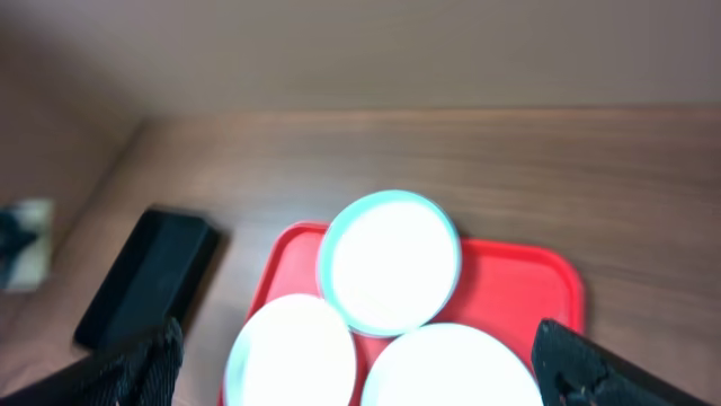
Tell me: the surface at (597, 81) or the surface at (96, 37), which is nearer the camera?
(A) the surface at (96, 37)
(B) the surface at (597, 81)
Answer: (B) the surface at (597, 81)
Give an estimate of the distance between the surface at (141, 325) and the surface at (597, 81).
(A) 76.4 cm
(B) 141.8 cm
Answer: (A) 76.4 cm
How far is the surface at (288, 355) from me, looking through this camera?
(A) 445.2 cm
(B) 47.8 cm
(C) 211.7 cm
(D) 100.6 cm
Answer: (B) 47.8 cm
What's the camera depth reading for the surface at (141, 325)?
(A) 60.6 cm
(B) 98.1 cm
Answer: (A) 60.6 cm
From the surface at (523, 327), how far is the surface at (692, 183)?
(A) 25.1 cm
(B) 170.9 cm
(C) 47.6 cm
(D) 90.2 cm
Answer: (A) 25.1 cm
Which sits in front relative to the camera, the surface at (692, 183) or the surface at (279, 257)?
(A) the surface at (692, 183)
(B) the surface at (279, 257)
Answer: (A) the surface at (692, 183)
